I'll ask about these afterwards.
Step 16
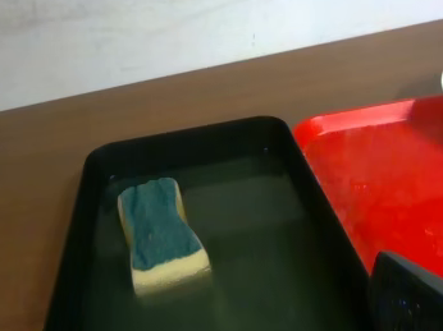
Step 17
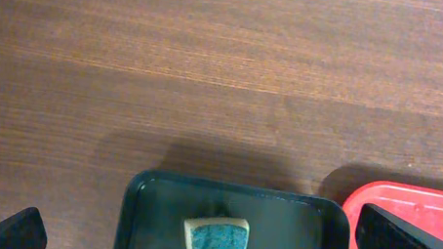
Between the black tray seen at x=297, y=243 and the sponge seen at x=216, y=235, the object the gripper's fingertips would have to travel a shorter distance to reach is the sponge.
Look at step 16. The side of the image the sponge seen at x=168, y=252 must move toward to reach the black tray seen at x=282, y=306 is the right.
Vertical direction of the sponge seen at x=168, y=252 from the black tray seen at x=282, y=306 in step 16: up
